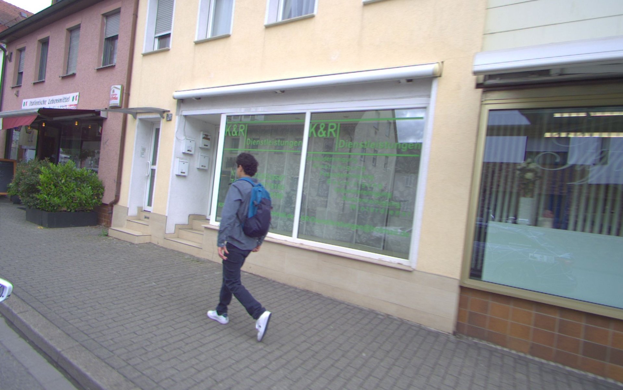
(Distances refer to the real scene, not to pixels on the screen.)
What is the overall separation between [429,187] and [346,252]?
1413mm

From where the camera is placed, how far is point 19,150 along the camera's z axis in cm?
1237

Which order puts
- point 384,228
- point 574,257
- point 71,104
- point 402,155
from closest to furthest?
point 574,257, point 402,155, point 384,228, point 71,104

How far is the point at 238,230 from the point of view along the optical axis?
10.1ft

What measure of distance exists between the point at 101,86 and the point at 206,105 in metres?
4.11

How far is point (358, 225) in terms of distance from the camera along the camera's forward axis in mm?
5322

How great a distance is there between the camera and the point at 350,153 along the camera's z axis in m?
4.56

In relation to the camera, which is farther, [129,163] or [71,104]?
[71,104]

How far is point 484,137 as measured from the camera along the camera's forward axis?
3.63 metres

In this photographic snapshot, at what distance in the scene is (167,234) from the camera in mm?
6416

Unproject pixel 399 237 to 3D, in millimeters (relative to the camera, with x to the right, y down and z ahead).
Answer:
(1257, 464, 4632)

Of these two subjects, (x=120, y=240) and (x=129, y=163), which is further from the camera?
(x=129, y=163)

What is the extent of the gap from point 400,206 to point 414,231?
14.2 inches

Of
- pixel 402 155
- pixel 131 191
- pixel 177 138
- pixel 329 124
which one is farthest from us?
pixel 131 191

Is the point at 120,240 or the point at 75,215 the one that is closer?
the point at 120,240

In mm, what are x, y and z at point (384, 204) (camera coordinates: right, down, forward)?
(953, 16, 4278)

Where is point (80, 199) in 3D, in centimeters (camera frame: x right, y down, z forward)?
(-535, -9, 738)

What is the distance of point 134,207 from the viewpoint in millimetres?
7217

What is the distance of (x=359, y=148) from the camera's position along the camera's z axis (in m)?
4.50

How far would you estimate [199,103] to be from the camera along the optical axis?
245 inches

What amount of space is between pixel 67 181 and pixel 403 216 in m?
7.40

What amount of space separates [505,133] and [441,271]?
2110 mm

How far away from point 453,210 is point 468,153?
2.10ft
